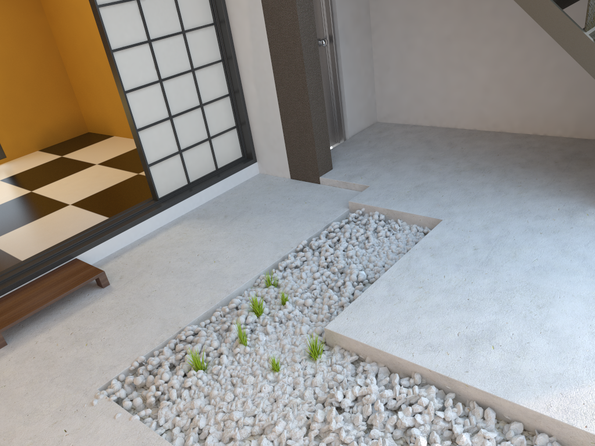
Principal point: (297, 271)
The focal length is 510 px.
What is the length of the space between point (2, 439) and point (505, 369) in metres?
2.11

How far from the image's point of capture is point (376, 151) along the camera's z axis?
4.30 meters

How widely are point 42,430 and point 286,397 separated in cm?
106

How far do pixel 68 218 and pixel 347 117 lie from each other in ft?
8.17

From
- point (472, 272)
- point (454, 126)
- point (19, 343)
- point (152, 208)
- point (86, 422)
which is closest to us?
point (86, 422)

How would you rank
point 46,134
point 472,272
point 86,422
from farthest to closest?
point 46,134
point 472,272
point 86,422

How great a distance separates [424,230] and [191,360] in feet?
5.50

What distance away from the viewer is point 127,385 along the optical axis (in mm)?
2396

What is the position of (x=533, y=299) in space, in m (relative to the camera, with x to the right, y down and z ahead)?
(1.09, 0.13, 2.36)

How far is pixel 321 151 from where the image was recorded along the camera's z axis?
12.9 ft

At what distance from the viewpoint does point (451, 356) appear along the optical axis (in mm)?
2130

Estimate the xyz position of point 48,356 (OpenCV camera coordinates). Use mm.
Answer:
(-1287, 438, 2651)

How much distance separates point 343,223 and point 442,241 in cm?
71

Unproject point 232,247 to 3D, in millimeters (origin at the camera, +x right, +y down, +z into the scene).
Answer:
(-429, -160, 3365)

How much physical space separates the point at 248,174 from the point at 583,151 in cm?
255

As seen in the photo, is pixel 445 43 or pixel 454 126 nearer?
pixel 445 43

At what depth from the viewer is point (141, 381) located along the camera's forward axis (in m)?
2.38

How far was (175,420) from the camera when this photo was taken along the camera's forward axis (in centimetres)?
217

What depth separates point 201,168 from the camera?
4.09 metres

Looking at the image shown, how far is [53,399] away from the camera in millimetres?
2360

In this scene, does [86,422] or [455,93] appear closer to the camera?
[86,422]

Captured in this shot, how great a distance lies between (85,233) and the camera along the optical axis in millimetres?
3532
